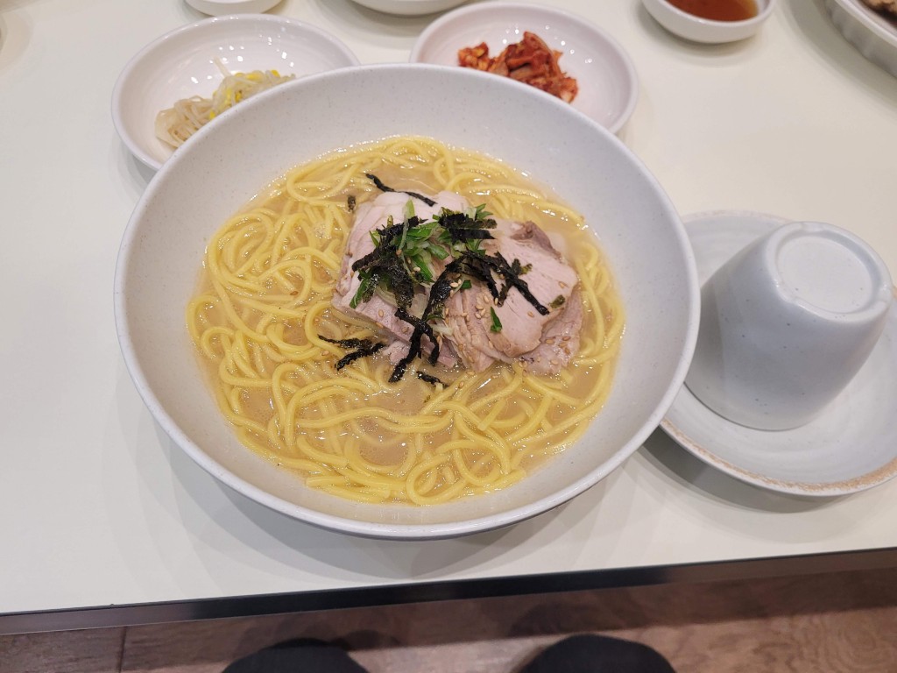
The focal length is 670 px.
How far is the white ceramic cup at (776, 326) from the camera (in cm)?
29.4
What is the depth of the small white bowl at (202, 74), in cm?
37.5
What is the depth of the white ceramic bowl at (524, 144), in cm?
29.2
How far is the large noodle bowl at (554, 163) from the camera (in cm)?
29.2
